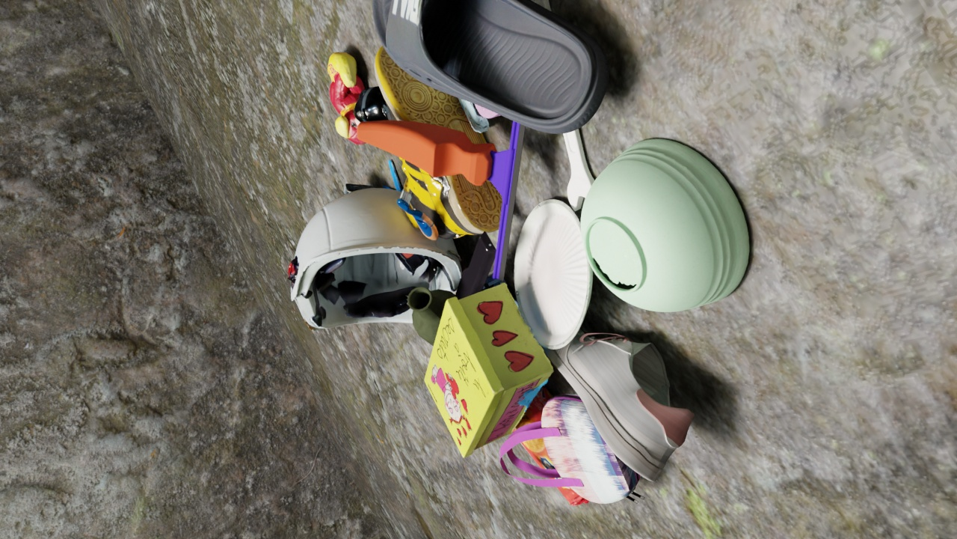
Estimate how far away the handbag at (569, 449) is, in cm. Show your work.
Edge pixels: (547, 400), (622, 499)
Actual size parallel to the image plane ≈ 14.5 cm
Size in pixels = √((622 - 547)² + (499 - 400)²) = 124 px
Focal length ≈ 690 px
Distance from the camera = focal length × actual size / size in pixels = 690 × 14.5 / 124 = 80.7 cm
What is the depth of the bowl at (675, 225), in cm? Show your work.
Edge pixels: (664, 138), (664, 312)
Actual size parallel to the image plane ≈ 14.5 cm
Size in pixels = 312 - 138 = 174 px
Distance from the camera = focal length × actual size / size in pixels = 690 × 14.5 / 174 = 57.5 cm
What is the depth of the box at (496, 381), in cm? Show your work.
Edge pixels: (445, 301), (515, 426)
Actual size parallel to the image plane ≈ 16.7 cm
Size in pixels = √((515 - 445)² + (426 - 301)²) = 143 px
Distance from the camera = focal length × actual size / size in pixels = 690 × 16.7 / 143 = 80.6 cm
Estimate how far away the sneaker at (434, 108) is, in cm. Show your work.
Edge pixels: (378, 49), (494, 231)
Actual size parallel to the image plane ≈ 25.5 cm
Size in pixels = √((494 - 378)² + (231 - 49)²) = 216 px
Distance from the camera = focal length × actual size / size in pixels = 690 × 25.5 / 216 = 81.5 cm
